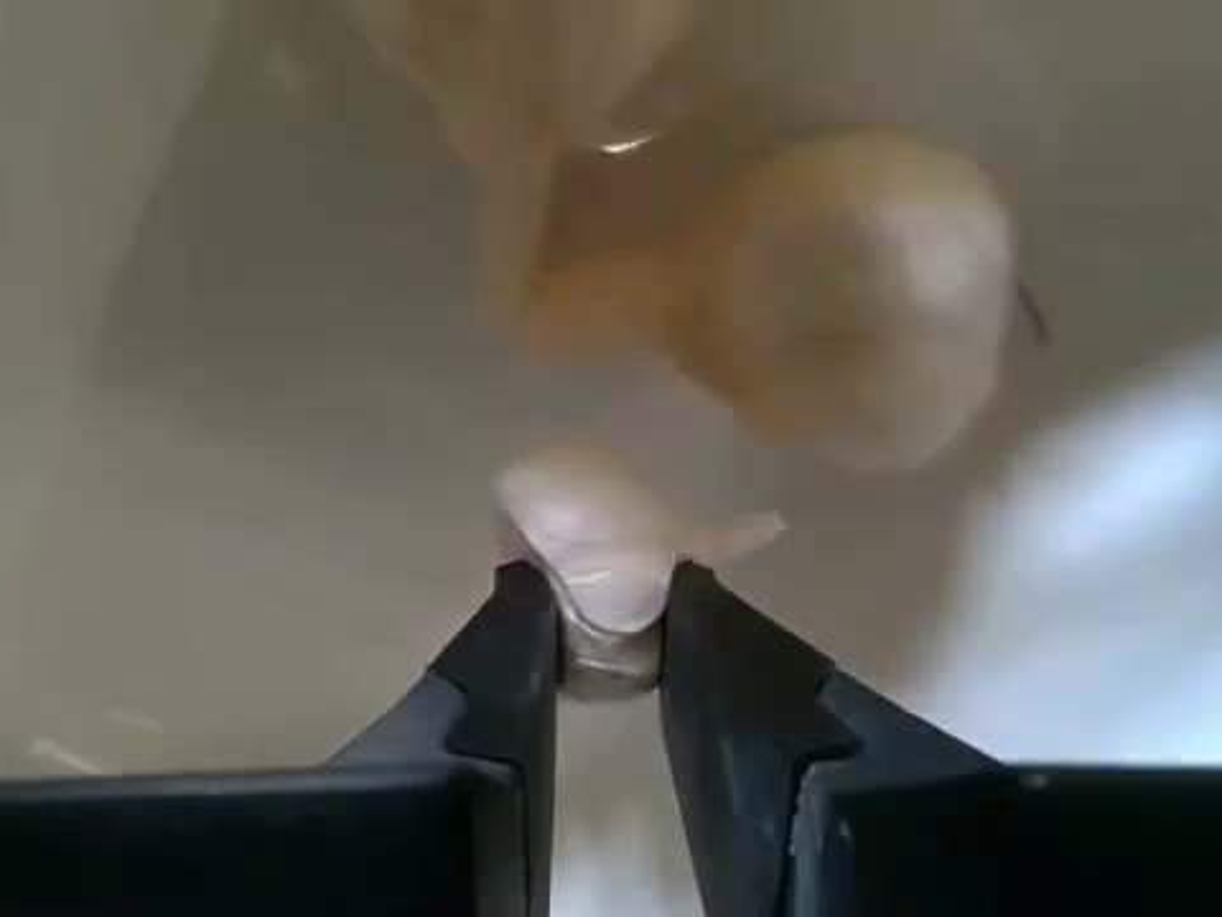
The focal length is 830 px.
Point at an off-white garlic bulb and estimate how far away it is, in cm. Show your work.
Position in the image: (826, 296)
Endpoints: (737, 412), (850, 131)
Apparent size = √((850 - 737)² + (412 - 131)²) = 303 px
Real size ≈ 4.3 cm
Depth = focal length × real size / apparent size = 830 × 4.3 / 303 = 11.8 cm
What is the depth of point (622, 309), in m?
0.128
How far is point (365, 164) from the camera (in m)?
0.122
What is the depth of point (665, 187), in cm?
12.3
